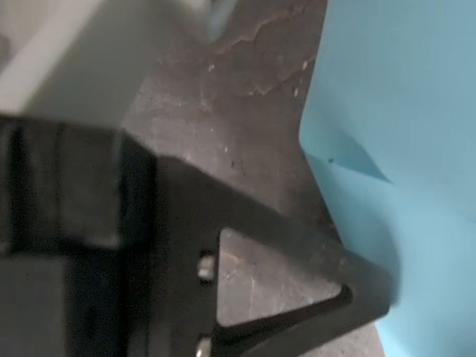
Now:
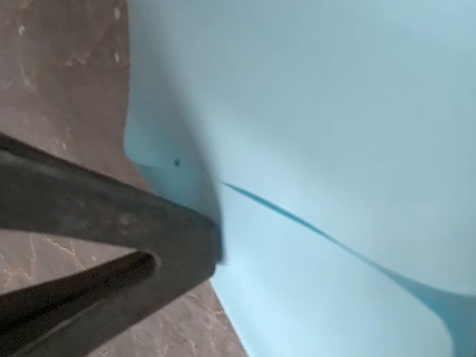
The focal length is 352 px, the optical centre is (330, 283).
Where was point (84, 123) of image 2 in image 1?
[251, 134]
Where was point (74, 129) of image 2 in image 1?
[240, 137]
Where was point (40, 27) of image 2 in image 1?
[231, 67]
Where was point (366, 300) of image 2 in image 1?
[470, 259]
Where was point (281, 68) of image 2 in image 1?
[430, 109]
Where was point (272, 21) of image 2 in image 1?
[429, 81]
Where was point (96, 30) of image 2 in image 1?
[283, 74]
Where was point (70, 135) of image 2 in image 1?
[234, 142]
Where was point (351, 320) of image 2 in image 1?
[456, 274]
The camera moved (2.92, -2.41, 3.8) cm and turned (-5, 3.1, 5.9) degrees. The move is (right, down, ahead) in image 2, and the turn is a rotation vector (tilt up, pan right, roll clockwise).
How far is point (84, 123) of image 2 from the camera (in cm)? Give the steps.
Same point in image 1: (251, 134)
Lens distortion: small, but non-square pixels can throw off triangulation
Estimated depth ≈ 11.6 cm
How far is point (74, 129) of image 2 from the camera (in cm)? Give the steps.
Same point in image 1: (240, 137)
Lens distortion: small, but non-square pixels can throw off triangulation
Estimated depth ≈ 12.1 cm
